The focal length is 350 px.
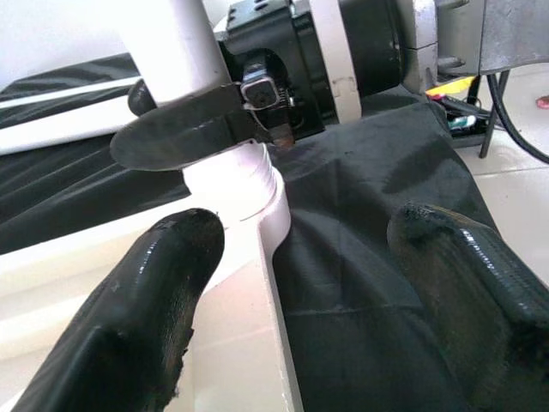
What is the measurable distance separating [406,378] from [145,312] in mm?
159

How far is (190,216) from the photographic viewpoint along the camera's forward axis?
8.9 cm

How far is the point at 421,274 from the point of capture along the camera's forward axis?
8.5 centimetres

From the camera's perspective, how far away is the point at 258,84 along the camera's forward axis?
0.121 m

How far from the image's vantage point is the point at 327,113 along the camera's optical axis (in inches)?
5.46

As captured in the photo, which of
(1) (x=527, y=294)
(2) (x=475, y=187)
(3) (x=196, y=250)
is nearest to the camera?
(1) (x=527, y=294)

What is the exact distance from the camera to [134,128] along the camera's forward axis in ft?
0.454

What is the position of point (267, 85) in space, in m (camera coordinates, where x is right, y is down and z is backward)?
(-0.003, -0.043, -0.121)

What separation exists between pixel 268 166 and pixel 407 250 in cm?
14.3

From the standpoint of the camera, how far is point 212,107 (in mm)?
130

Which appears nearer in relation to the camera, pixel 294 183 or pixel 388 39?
pixel 388 39

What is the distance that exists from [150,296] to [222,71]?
99mm

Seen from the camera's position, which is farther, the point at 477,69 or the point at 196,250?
the point at 477,69

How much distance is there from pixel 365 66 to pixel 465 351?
0.099 metres

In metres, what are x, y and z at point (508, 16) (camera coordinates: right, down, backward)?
(0.075, -0.061, -0.109)

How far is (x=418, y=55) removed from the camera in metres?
0.120

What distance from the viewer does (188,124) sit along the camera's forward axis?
0.436 feet

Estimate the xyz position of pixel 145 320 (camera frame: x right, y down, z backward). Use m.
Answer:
(-0.023, 0.020, -0.060)

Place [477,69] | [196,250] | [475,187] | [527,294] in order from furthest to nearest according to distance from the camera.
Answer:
1. [475,187]
2. [477,69]
3. [196,250]
4. [527,294]

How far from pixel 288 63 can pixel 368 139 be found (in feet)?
0.645

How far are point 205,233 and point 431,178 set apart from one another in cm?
22.1

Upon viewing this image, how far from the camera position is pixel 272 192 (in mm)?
228
